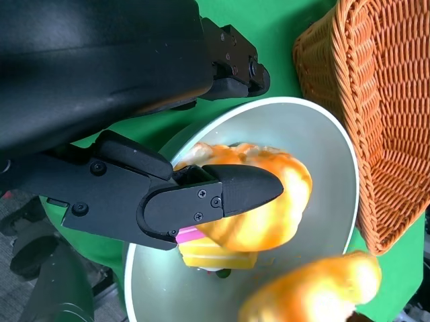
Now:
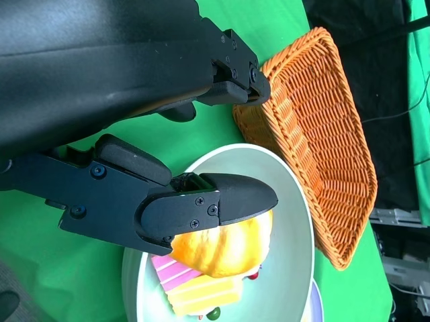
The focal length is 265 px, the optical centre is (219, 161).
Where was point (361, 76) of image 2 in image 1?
out of view
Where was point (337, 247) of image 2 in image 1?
[379, 231]
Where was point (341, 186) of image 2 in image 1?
[406, 160]
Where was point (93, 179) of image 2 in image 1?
on the gripper
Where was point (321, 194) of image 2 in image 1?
[377, 164]
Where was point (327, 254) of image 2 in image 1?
[365, 237]
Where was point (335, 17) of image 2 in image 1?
out of view
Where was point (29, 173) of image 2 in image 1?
on the gripper
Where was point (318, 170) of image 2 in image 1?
[383, 137]
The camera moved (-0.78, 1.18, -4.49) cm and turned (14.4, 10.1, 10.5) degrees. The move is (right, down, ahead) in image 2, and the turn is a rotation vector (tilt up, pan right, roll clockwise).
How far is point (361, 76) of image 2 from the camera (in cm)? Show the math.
Same point in image 1: out of view, so can't triangulate
Depth by eye ≈ 76.0 cm
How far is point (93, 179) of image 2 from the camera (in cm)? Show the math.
Same point in image 1: it moves with the camera, so can't triangulate
Depth by eye ≈ 8.1 cm
